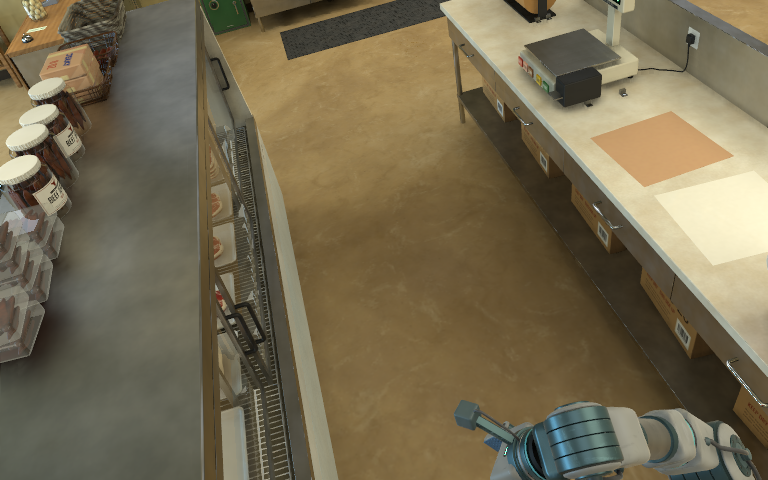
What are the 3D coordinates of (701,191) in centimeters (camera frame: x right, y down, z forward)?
(114.8, -17.5, 221.6)

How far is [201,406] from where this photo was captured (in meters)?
1.222

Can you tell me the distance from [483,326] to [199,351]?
195.2 centimetres

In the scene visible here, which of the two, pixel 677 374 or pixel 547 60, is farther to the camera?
pixel 547 60

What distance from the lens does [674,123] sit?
253.9 cm

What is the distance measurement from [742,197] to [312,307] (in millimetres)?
2108

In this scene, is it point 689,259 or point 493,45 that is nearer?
point 689,259

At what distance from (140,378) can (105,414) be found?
0.095 meters

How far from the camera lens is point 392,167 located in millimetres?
4186

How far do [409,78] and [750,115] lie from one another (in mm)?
2992

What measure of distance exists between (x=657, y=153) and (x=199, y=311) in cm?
187.6

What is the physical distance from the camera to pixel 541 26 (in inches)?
133.74

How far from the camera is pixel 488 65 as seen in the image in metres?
3.348

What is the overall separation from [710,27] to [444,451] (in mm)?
2110

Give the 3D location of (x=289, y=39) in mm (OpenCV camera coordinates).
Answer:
(-939, -1993, 6090)

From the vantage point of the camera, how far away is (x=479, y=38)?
342.4cm

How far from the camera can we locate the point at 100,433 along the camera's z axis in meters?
1.215

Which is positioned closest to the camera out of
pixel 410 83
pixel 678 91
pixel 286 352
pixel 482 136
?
pixel 286 352

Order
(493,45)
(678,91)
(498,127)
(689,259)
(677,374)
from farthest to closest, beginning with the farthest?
(498,127)
(493,45)
(678,91)
(677,374)
(689,259)

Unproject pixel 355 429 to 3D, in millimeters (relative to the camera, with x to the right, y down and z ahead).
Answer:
(-128, 853, 2757)

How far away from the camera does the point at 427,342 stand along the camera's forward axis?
9.981 feet

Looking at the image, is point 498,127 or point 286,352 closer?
point 286,352

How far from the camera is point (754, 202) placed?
2130 mm
